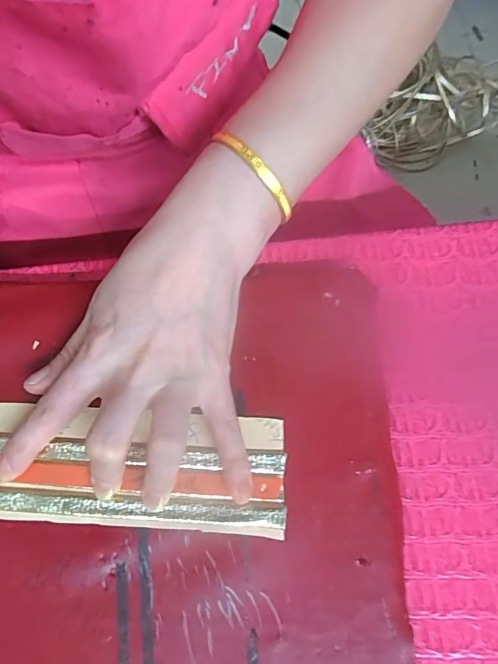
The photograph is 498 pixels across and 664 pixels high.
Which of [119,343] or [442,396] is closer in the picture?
[119,343]

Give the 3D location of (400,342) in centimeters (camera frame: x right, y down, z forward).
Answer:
(7.7, 0.7, 26.9)

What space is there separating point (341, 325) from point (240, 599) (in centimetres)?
13.9

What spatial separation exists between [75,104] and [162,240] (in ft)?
0.290

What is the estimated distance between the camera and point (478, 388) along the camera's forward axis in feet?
0.872

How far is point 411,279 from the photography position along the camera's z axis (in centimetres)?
28.3

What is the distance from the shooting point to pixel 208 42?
243 mm

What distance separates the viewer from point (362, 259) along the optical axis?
285mm

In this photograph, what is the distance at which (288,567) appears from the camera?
0.203m

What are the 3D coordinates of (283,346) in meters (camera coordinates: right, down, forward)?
(0.015, 0.009, 0.241)

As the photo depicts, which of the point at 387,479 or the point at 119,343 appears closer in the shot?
the point at 119,343

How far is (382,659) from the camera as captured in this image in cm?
19.4

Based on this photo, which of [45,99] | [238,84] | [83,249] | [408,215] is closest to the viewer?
[45,99]

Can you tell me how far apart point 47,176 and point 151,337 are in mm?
195

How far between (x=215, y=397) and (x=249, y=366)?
3.4cm

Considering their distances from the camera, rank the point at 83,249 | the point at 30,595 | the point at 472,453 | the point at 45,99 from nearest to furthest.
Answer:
1. the point at 30,595
2. the point at 45,99
3. the point at 472,453
4. the point at 83,249

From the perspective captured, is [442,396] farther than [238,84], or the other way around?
[238,84]

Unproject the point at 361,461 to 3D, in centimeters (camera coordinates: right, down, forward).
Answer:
(4.9, 6.1, 22.4)

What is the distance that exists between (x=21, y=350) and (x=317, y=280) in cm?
15.8

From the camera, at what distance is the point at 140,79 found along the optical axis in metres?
0.218

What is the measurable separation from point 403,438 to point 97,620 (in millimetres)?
170

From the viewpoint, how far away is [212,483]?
0.681 feet

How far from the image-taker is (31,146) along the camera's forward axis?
0.257 meters
